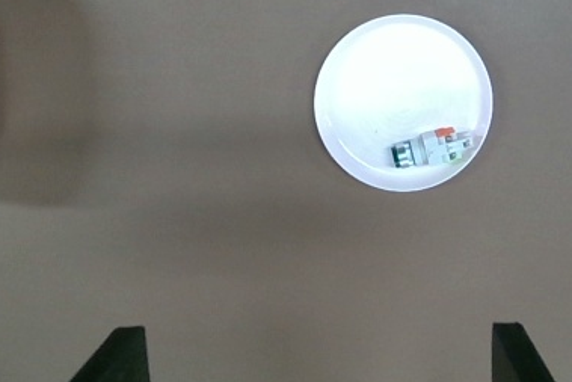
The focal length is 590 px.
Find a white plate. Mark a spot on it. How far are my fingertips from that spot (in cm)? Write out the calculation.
Where the fingertips would meet: at (319, 335), depth ≈ 16.4 cm
White plate: at (403, 76), depth ≈ 61.6 cm
Ahead = object depth - fingertip depth = 61.6 - 16.4 = 45.2 cm
Right of the fingertips ≈ 5.9 cm
Down from the fingertips ≈ -10.9 cm
Straight-line distance = √(ahead² + right² + down²) = √(45.2² + 5.9² + (-10.9)²) = 46.9 cm
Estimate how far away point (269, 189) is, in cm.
64.4
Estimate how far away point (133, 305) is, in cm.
67.2
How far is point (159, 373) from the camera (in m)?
0.682
